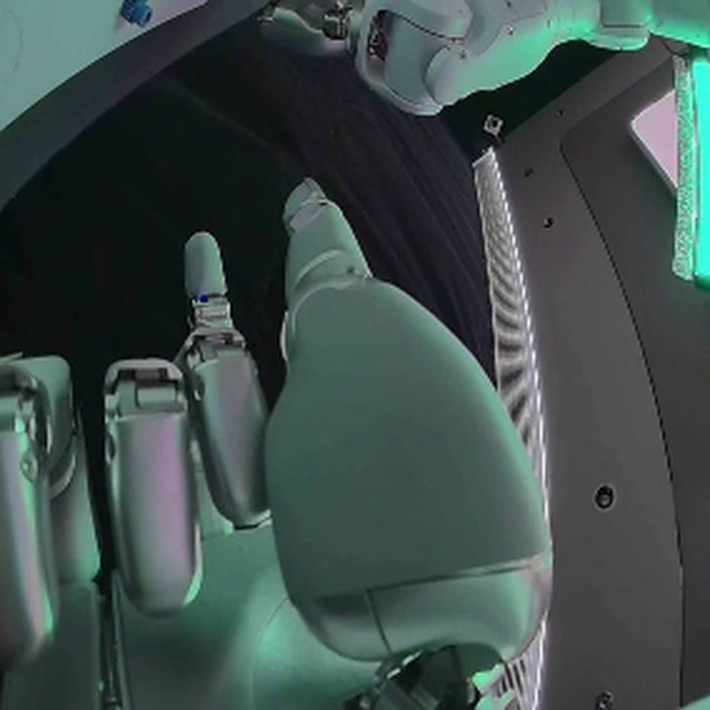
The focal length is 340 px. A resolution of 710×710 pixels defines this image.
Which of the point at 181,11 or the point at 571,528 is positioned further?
the point at 571,528

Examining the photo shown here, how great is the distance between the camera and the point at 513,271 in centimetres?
201.3

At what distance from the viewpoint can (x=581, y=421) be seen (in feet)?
4.295

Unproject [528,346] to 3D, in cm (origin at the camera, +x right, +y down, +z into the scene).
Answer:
(92.5, -2.7, 169.9)

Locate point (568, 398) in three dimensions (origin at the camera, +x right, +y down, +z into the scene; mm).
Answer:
(976, 165, 1400)

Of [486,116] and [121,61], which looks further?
[486,116]

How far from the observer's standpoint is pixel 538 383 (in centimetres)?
155.0

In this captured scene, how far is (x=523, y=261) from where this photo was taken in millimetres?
2000

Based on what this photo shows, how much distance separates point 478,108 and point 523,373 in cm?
215.5

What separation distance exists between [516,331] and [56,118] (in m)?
1.976

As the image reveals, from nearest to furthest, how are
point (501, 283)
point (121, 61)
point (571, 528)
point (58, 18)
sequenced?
point (58, 18)
point (121, 61)
point (571, 528)
point (501, 283)

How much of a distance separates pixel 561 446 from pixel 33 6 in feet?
5.572

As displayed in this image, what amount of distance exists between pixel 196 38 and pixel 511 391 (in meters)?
1.691

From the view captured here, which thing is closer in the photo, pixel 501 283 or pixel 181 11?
pixel 181 11

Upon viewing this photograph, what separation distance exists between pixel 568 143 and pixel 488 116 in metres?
0.890

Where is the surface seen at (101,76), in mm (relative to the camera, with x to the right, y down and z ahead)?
(-229, -213, 211)

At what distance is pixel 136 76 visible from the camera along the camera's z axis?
27.6cm

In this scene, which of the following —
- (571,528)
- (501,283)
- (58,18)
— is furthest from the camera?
(501,283)

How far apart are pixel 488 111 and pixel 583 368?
222.7 cm

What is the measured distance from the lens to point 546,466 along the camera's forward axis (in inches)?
52.26

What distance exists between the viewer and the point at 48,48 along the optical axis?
0.119 meters

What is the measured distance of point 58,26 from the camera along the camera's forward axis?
0.114m

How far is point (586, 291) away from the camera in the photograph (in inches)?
61.48
